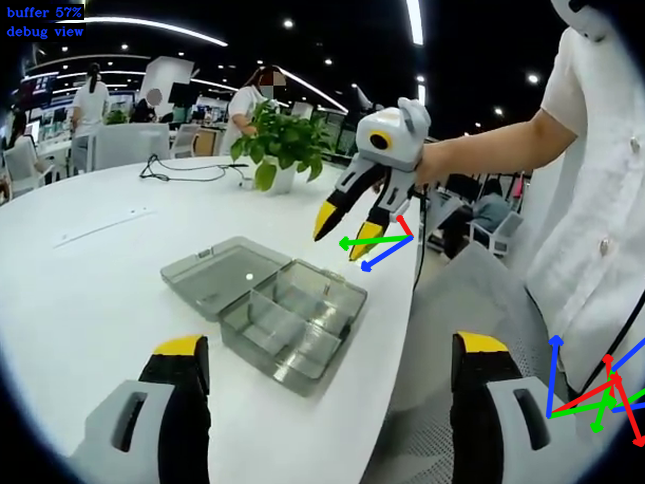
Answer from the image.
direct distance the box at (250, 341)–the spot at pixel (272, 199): 22.1in
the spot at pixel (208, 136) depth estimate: 155.0in
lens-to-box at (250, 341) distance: 7.0in
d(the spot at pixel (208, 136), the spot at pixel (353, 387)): 200.4in
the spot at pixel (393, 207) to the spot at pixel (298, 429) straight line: 9.8in
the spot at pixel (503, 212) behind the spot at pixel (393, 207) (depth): 60.8in
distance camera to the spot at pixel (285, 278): 12.0in
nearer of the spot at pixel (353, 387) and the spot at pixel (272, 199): the spot at pixel (353, 387)
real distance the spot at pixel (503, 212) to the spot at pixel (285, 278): 98.3in
